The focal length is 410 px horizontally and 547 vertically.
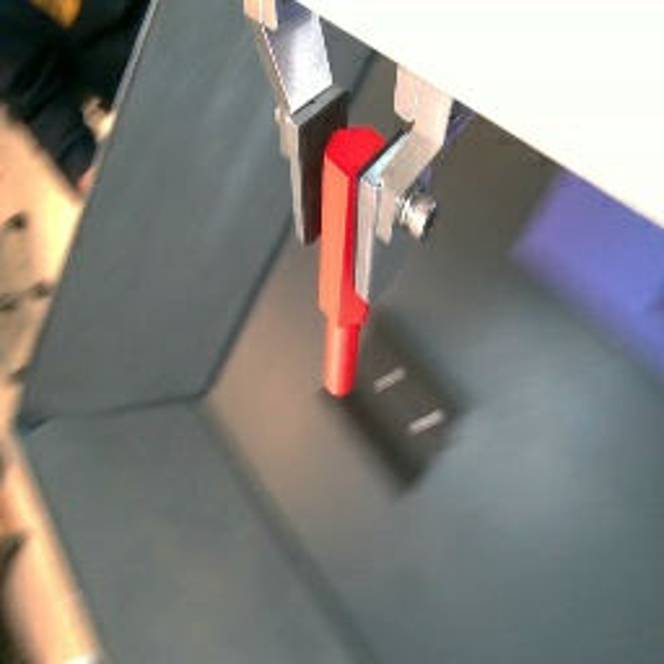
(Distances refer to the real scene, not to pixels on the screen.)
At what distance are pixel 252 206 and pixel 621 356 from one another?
39.2cm

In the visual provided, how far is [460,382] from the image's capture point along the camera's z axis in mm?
404

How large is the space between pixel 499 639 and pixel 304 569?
21.3cm

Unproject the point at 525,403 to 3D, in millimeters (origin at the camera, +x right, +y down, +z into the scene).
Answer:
(187, 50, 376)

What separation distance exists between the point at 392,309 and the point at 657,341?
225 mm

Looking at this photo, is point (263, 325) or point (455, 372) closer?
point (455, 372)

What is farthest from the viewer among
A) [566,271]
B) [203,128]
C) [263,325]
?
[263,325]

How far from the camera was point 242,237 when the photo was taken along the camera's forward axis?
0.498m

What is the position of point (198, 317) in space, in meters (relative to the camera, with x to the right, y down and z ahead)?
(-0.163, -0.014, 0.521)

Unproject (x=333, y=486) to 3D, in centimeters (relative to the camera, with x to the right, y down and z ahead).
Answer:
(1.0, 13.3, 46.5)

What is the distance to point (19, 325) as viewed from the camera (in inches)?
80.38

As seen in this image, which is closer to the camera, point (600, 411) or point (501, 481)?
point (600, 411)

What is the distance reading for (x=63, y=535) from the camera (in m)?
0.460

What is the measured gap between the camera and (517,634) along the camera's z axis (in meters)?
0.372

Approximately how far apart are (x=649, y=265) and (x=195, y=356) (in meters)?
0.480

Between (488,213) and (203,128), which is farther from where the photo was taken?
(203,128)

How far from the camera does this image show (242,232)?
496 mm

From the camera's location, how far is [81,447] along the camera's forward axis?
0.514m

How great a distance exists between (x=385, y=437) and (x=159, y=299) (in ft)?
1.001

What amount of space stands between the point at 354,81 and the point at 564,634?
1.532 ft

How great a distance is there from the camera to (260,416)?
1.695 feet

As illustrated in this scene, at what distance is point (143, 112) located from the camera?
0.441 metres

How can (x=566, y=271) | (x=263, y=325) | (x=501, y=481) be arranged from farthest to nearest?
(x=263, y=325) > (x=501, y=481) > (x=566, y=271)
